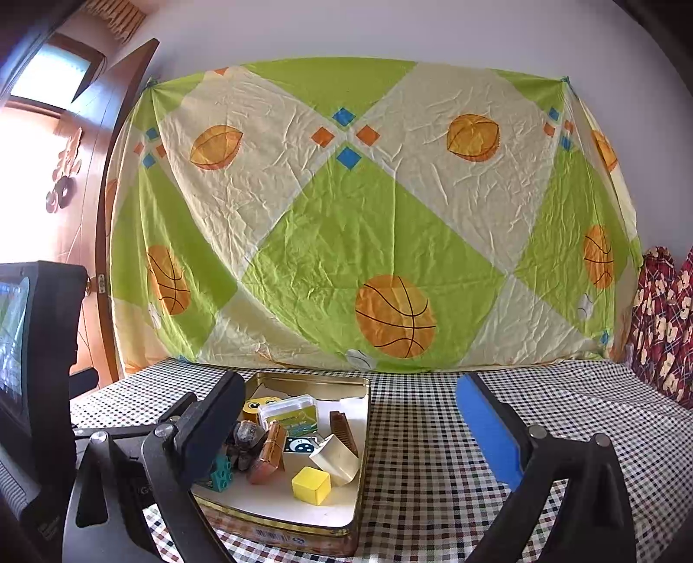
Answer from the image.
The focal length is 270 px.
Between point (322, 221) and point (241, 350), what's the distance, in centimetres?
around 32.7cm

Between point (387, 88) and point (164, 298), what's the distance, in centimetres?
around 69.1cm

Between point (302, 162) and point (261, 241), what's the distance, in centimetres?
around 17.6cm

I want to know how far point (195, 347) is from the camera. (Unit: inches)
around 20.9in

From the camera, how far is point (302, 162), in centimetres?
around 47.1cm

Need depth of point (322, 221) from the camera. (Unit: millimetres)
around 482mm

